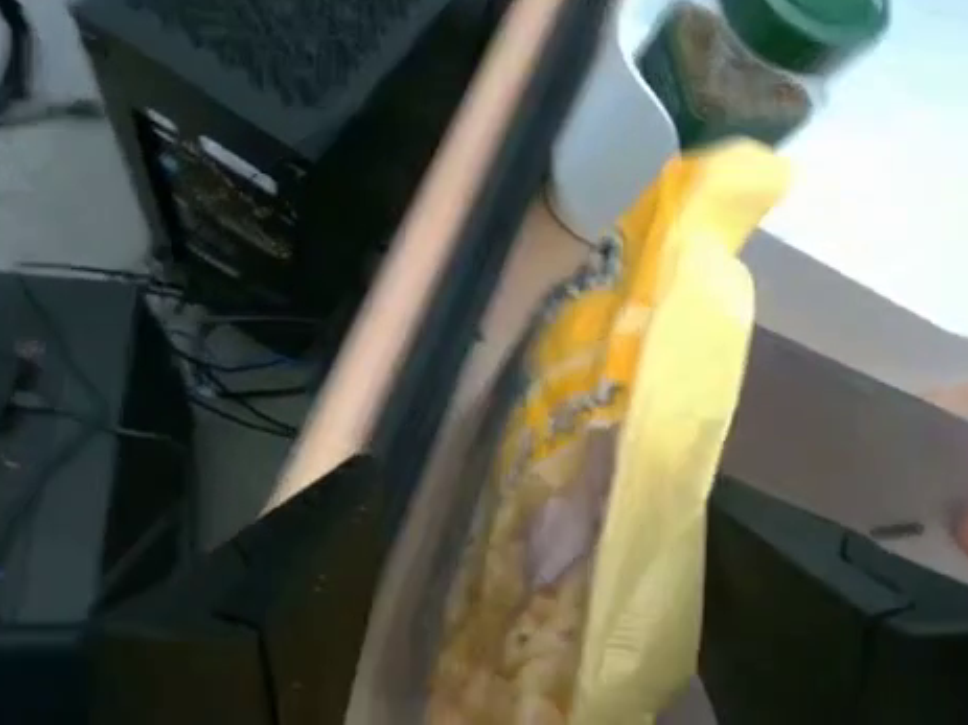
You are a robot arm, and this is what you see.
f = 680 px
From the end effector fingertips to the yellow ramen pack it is 2.7 cm.
